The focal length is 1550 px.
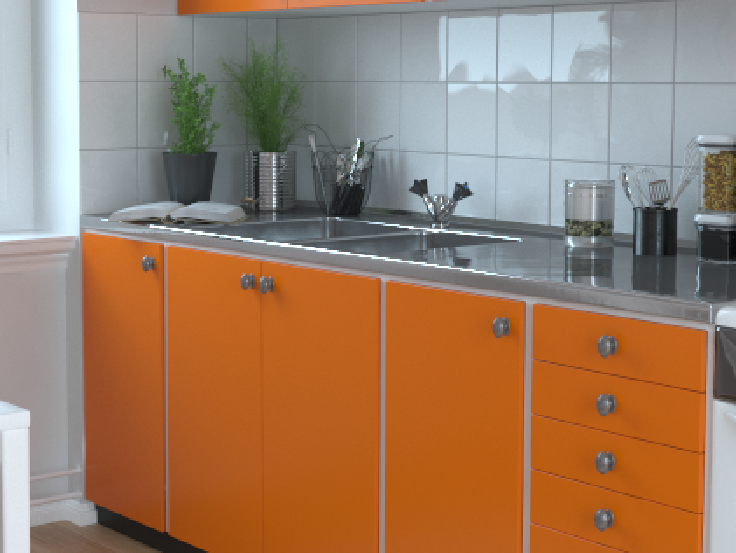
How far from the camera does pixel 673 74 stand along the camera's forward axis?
3.46m

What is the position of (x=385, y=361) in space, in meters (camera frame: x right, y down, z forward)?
(0.04, 0.18, 3.26)

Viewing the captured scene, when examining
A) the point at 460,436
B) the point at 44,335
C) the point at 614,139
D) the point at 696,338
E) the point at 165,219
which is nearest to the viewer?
the point at 696,338

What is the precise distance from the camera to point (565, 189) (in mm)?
3459

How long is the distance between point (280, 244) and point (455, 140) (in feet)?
2.36

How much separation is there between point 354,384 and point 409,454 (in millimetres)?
218

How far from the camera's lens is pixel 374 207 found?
4.30m

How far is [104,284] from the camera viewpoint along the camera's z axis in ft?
13.6

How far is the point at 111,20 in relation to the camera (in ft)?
13.8

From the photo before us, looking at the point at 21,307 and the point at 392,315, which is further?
the point at 21,307

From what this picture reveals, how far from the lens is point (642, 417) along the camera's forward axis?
107 inches

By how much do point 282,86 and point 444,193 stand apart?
55 centimetres

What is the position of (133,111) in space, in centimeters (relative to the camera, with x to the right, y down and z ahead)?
(-65, -46, 429)

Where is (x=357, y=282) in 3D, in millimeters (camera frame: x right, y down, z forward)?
(-23, 12, 3312)

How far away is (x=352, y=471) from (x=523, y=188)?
35.4 inches

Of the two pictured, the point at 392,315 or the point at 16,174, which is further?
the point at 16,174

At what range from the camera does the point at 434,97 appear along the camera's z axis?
13.4ft

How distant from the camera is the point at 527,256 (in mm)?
3270

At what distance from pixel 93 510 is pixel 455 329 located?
5.43 feet

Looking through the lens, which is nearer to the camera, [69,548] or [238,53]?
[69,548]

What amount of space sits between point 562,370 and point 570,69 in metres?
1.07

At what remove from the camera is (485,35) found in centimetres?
391

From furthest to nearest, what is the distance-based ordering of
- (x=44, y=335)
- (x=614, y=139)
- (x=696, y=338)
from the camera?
(x=44, y=335) → (x=614, y=139) → (x=696, y=338)
